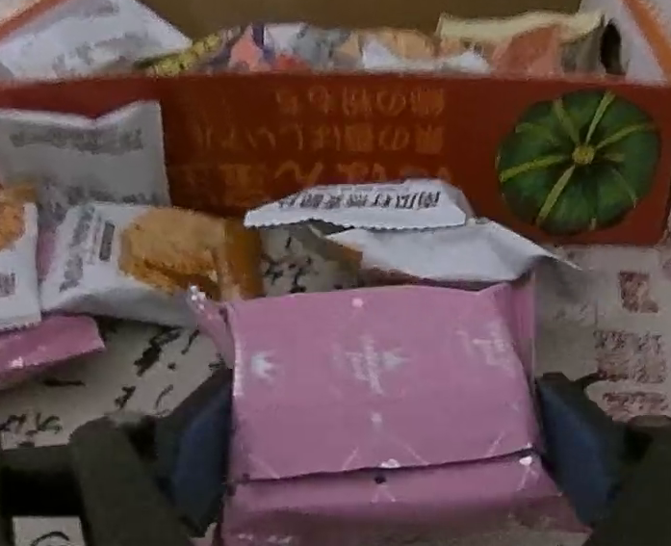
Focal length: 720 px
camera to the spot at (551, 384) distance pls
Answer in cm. 12.1 centimetres
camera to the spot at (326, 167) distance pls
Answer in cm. 26.1 centimetres
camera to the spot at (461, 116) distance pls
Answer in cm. 23.8 centimetres
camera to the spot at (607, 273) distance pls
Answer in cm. 24.9 centimetres
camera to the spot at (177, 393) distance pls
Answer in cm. 22.0 centimetres
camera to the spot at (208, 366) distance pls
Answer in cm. 22.9 centimetres
